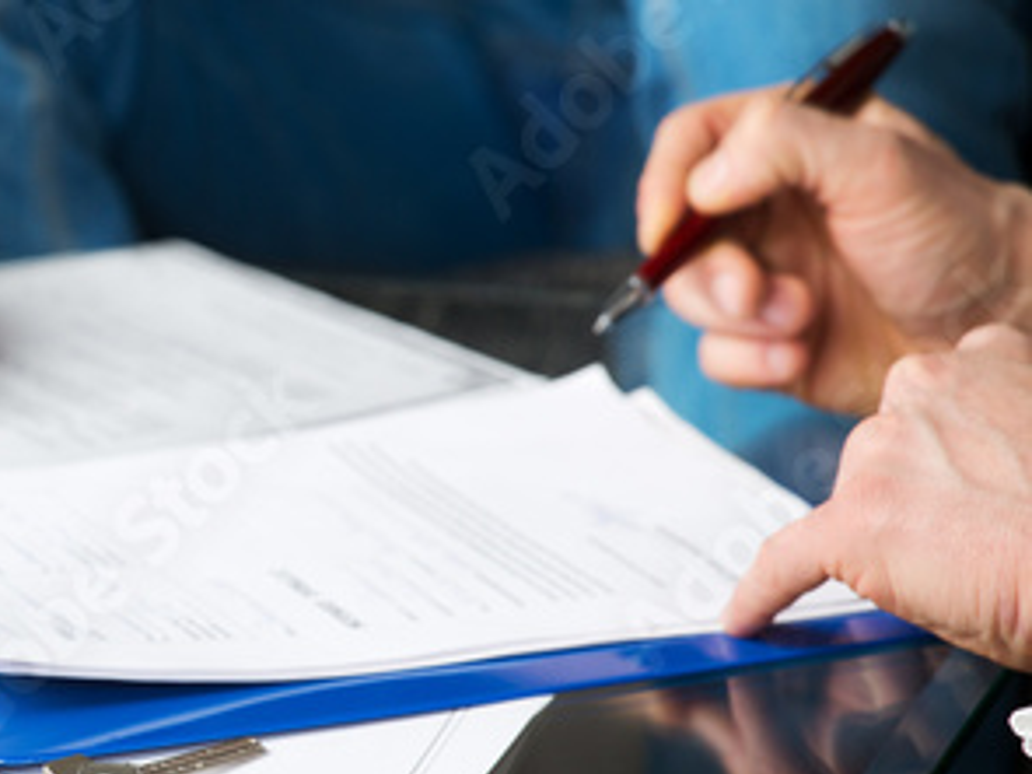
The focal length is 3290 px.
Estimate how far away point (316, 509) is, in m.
0.849
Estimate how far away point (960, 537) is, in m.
0.784
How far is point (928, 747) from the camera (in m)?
0.761
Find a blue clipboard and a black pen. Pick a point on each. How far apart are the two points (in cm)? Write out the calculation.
Blue clipboard: at (208, 709), depth ≈ 76.0 cm
Black pen: at (813, 92), depth ≈ 94.2 cm
Gap across the image ≈ 24.4 cm
Depth gap = 94.2 − 76.0 = 18.2 cm
Straight-line distance = √(gap across the image² + depth gap²) = √(24.4² + 18.2²) = 30.4 cm
